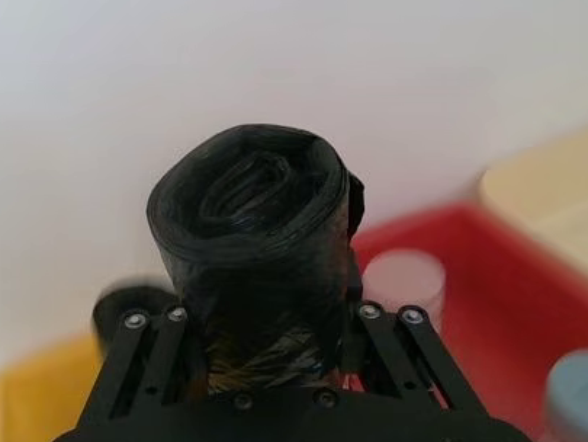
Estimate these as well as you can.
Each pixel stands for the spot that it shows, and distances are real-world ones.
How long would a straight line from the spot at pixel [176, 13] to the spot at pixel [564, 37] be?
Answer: The spot at pixel [176, 13] and the spot at pixel [564, 37] sit about 0.348 meters from each other.
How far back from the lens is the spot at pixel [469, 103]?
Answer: Looking through the camera, the spot at pixel [469, 103] is about 0.470 meters away.
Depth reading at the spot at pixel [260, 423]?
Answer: In camera coordinates, the spot at pixel [260, 423] has a depth of 0.115 meters.
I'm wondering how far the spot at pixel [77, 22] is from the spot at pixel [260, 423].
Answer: The distance from the spot at pixel [260, 423] to the spot at pixel [77, 22] is 0.245 meters.
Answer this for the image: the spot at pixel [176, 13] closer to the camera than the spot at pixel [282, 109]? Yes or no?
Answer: yes
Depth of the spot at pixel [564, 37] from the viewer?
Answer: The range from the camera to the spot at pixel [564, 37] is 0.495 meters.
